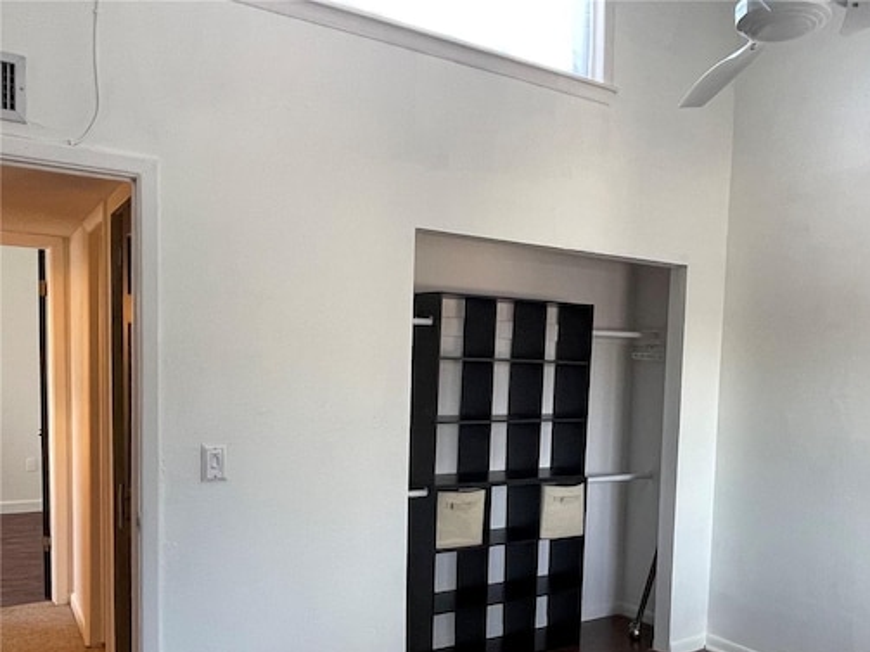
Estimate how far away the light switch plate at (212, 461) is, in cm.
284.6
